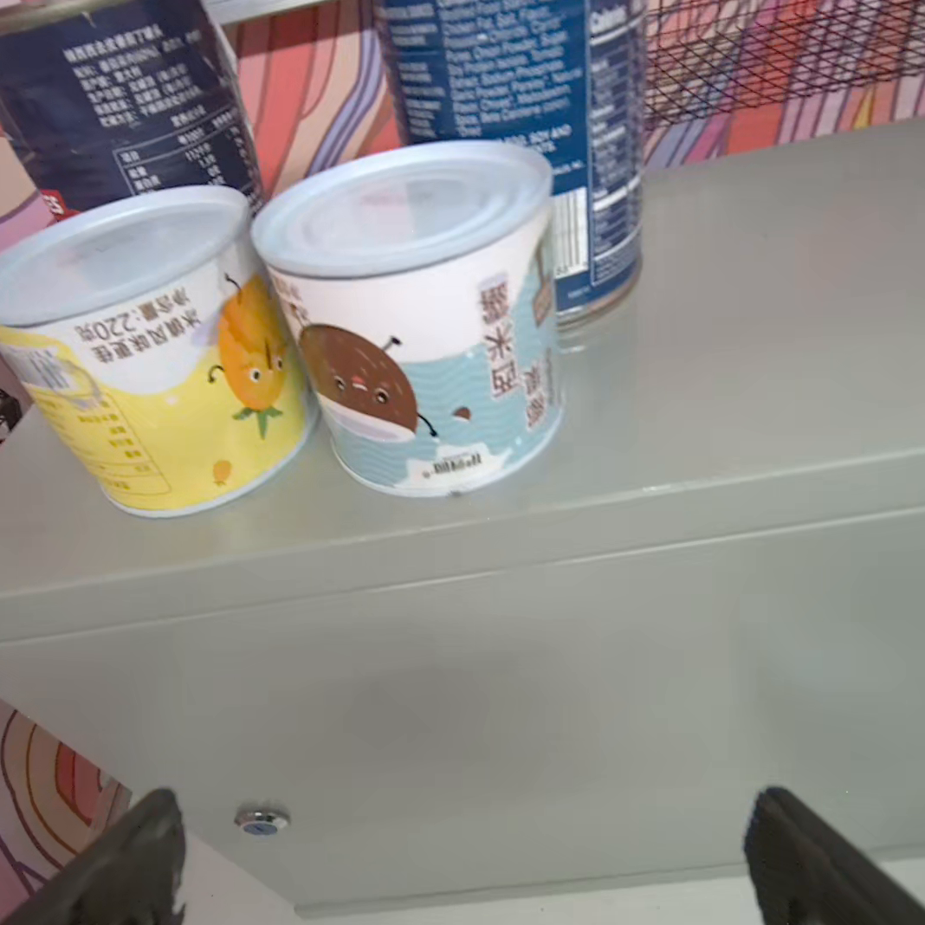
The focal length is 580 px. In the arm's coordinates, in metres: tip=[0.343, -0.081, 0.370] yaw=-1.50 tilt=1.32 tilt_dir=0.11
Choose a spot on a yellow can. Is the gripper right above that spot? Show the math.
Yellow can: pixel (153, 362)
Spot straight below the gripper: (471, 852)
Offset right in the picture ≈ -0.071 m
Offset up in the picture ≈ 0.092 m
Picture right, in the arm's axes = (cos(yaw), sin(yaw)) = (cos(-1.50), sin(-1.50)) = (0.071, -0.997)
Picture up, in the arm's axes = (-sin(yaw), cos(yaw)) = (0.997, 0.071)
Move = offset right × picture right + offset up × picture up = -0.071 × (0.071, -0.997) + 0.092 × (0.997, 0.071) = (0.087, 0.077) m
Goal = tip + move = (0.343, -0.081) + (0.087, 0.077) = (0.430, -0.004) m
Length of the move = √(0.087² + 0.077²) = 0.116 m
Lined up (within 0.02 m)? 0.116 ≥ 0.02, so no
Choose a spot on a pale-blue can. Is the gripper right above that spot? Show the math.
Pale-blue can: pixel (422, 345)
Spot straight below the gripper: (471, 852)
Offset right in the picture ≈ -0.003 m
Offset up in the picture ≈ 0.082 m
Picture right, in the arm's axes = (cos(yaw), sin(yaw)) = (cos(-1.50), sin(-1.50)) = (0.071, -0.997)
Picture up, in the arm's axes = (-sin(yaw), cos(yaw)) = (0.997, 0.071)
Move = offset right × picture right + offset up × picture up = -0.003 × (0.071, -0.997) + 0.082 × (0.997, 0.071) = (0.082, 0.009) m
Goal = tip + move = (0.343, -0.081) + (0.082, 0.009) = (0.425, -0.072) m
Length of the move = √(0.082² + 0.009²) = 0.082 m
Lined up (within 0.02 m)? 0.082 ≥ 0.02, so no
